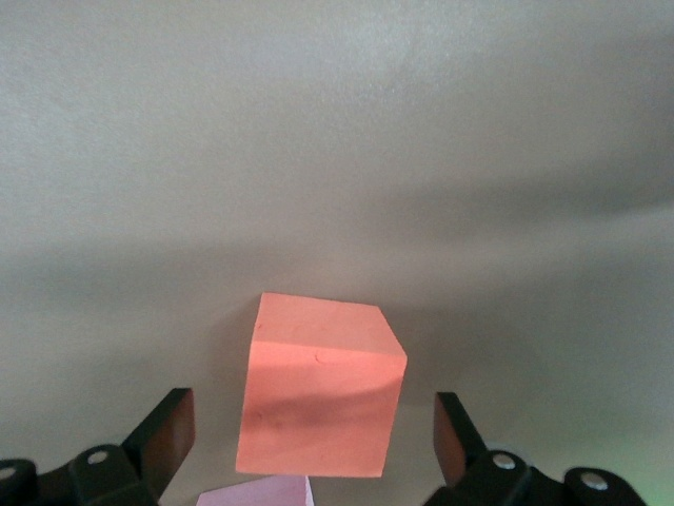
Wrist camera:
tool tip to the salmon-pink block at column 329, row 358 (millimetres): 25
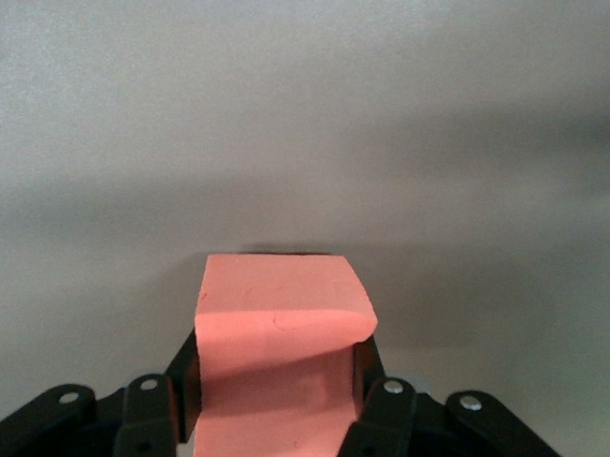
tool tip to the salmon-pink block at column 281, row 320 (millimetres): 39
